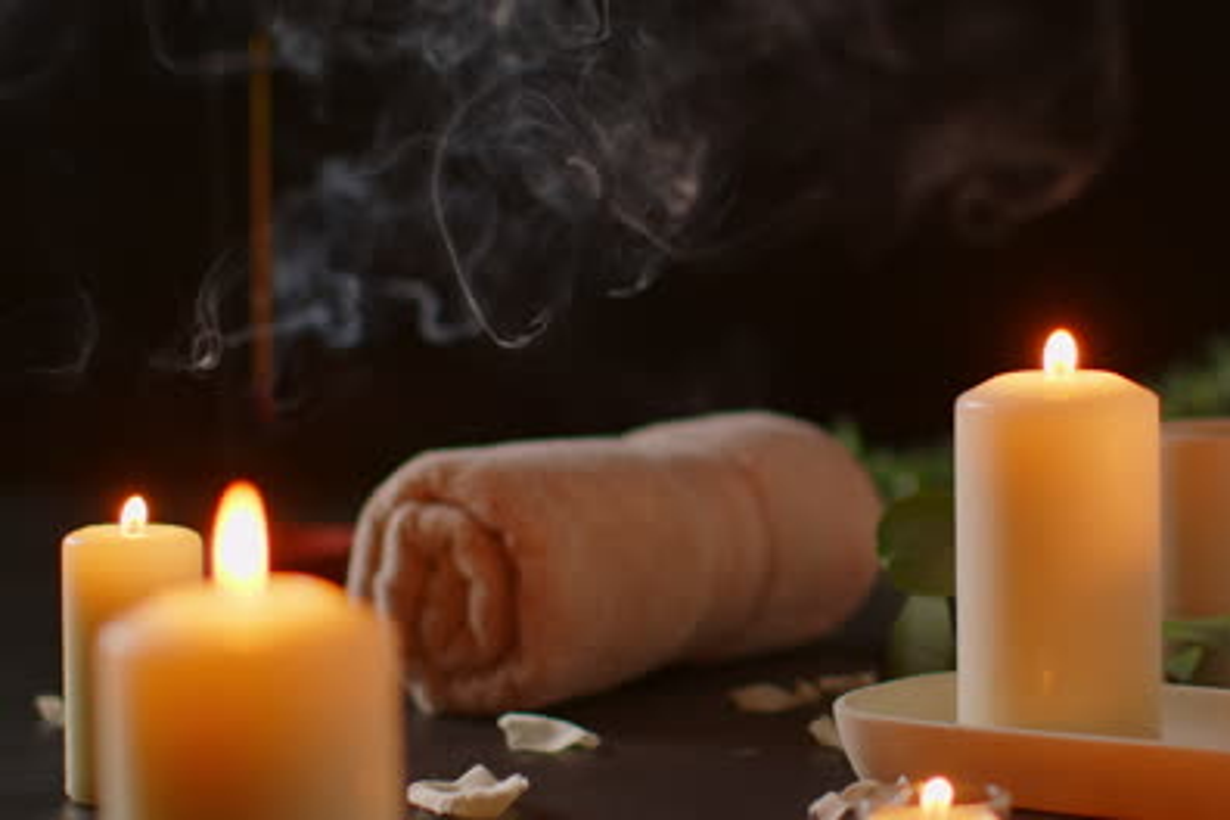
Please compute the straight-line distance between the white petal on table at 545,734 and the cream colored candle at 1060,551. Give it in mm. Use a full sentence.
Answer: The actual distance between the white petal on table at 545,734 and the cream colored candle at 1060,551 is close to 228 millimetres.
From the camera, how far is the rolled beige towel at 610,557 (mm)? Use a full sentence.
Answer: The depth of the rolled beige towel at 610,557 is 1196 millimetres.
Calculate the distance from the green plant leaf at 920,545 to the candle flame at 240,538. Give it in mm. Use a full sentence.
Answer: The segment joining the green plant leaf at 920,545 and the candle flame at 240,538 has a length of 384 millimetres.
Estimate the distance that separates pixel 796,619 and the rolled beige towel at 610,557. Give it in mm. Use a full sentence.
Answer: As the crow flies, pixel 796,619 to the rolled beige towel at 610,557 is 157 millimetres.
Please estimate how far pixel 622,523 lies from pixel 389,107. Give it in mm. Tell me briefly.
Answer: The distance separating pixel 622,523 and pixel 389,107 is roughly 301 millimetres.
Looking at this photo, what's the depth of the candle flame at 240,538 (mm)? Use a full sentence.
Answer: Along the camera's viewing axis, the candle flame at 240,538 is 839 millimetres out.
